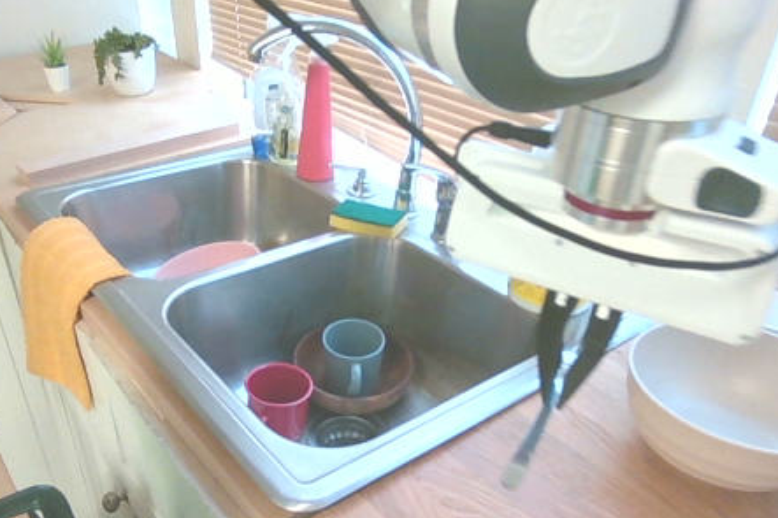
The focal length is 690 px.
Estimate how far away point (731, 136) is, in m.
0.379
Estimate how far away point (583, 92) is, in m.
0.315
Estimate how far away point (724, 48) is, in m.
0.338
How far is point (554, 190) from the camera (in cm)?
42.6
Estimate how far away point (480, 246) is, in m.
0.476
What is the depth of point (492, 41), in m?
0.300
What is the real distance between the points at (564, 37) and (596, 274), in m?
0.178
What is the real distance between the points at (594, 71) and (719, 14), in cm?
7.4
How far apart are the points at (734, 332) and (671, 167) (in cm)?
11.0
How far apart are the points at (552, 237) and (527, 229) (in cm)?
1.7
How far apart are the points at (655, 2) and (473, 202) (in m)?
0.178
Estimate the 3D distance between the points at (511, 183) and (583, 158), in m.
0.062
